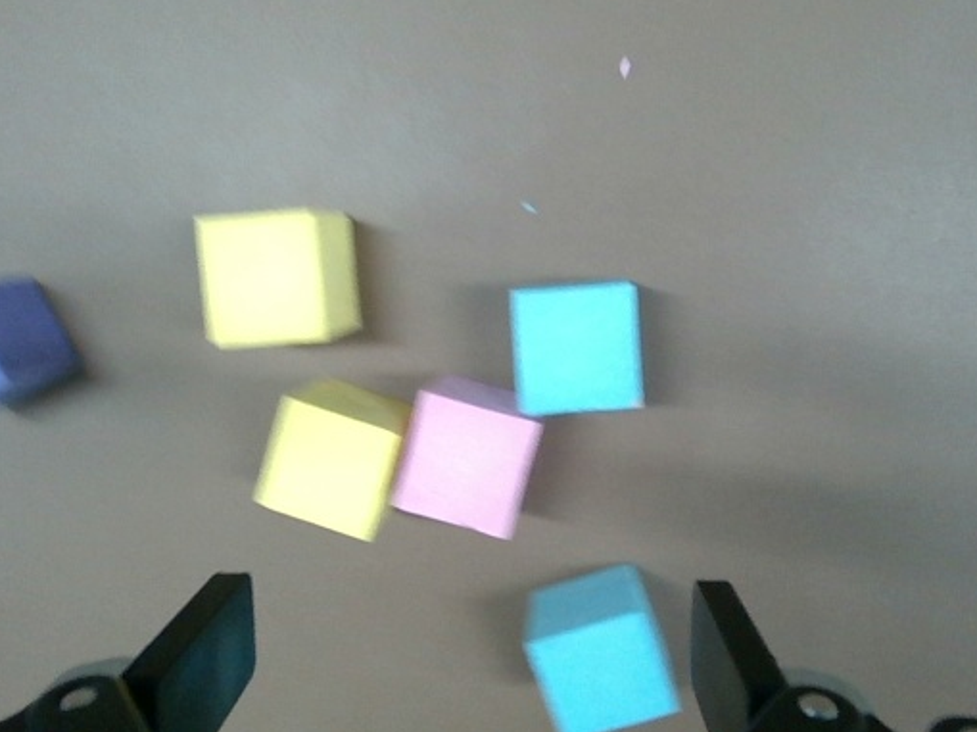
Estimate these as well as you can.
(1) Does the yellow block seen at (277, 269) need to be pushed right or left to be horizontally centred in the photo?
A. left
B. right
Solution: B
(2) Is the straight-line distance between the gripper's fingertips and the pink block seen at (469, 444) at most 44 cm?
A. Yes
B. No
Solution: A
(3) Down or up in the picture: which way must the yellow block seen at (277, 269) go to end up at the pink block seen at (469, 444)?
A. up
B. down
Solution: B
